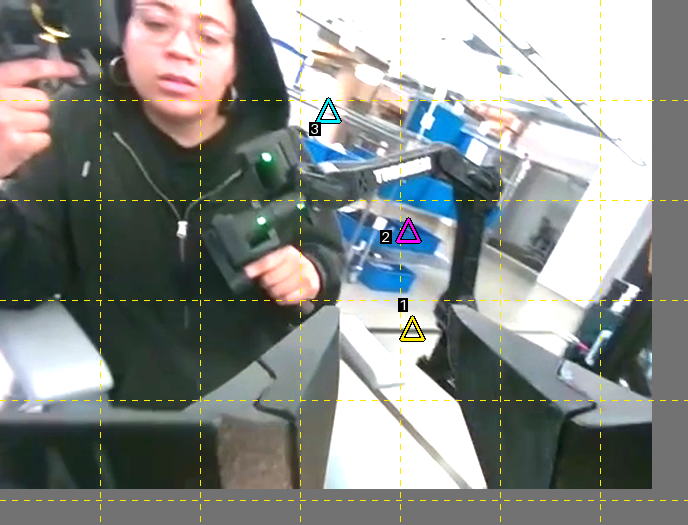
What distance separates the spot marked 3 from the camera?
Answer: Depth: 320 centimetres.
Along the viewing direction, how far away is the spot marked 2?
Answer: 381 centimetres or so.
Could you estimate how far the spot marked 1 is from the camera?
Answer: 334 centimetres, roughly.
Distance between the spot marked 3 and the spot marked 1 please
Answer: 174 centimetres
